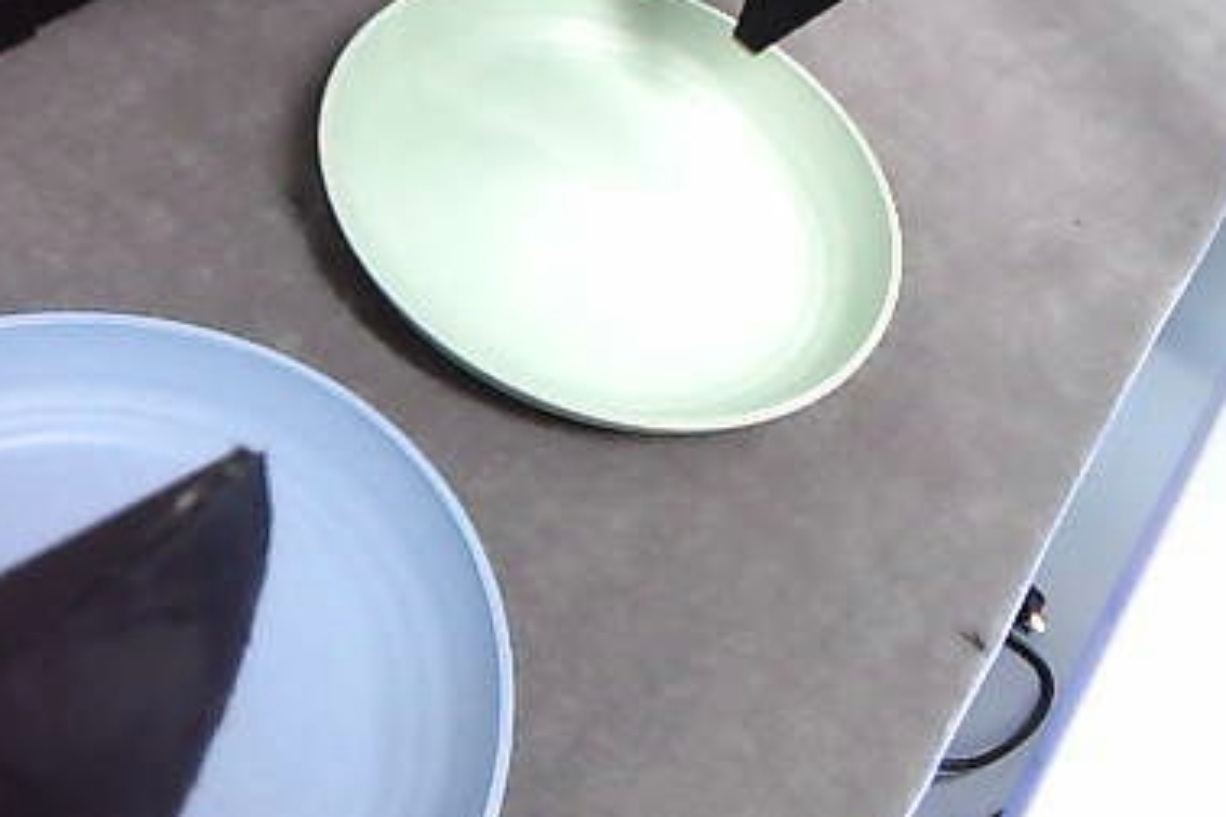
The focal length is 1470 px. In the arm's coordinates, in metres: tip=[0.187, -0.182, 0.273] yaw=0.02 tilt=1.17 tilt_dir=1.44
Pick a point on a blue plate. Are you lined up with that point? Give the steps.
Blue plate: pixel (348, 630)
Where the gripper would land if lowered vertically: below the picture
Error right in the picture ~ -0.026 m
Error up in the picture ~ 0.116 m
Picture right, in the arm's axes = (cos(yaw), sin(yaw)) = (cos(0.02), sin(0.02)) = (1.000, 0.020)
Picture up, in the arm's axes = (-sin(yaw), cos(yaw)) = (-0.020, 1.000)
Move = error right * picture right + error up * picture up = -0.026 * (1.000, 0.020) + 0.116 * (-0.020, 1.000) = (-0.028, 0.115) m
New position = tip + move = (0.187, -0.182) + (-0.028, 0.115) = (0.159, -0.067) m
Length of the move = sqrt((-0.028)**2 + 0.115**2) = 0.118 m
Lined up (within 0.02 m)? 0.118 >= 0.02, so no
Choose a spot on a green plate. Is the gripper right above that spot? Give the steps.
Green plate: pixel (617, 202)
Where the gripper would land if lowered vertically: below the picture
Error right in the picture ~ 0.033 m
Error up in the picture ~ 0.287 m
Picture right, in the arm's axes = (cos(yaw), sin(yaw)) = (cos(0.02), sin(0.02)) = (1.000, 0.020)
Picture up, in the arm's axes = (-sin(yaw), cos(yaw)) = (-0.020, 1.000)
Move = error right * picture right + error up * picture up = 0.033 * (1.000, 0.020) + 0.287 * (-0.020, 1.000) = (0.027, 0.288) m
New position = tip + move = (0.187, -0.182) + (0.027, 0.288) = (0.214, 0.106) m
Length of the move = sqrt(0.027**2 + 0.288**2) = 0.289 m
Lined up (within 0.02 m)? 0.289 >= 0.02, so no
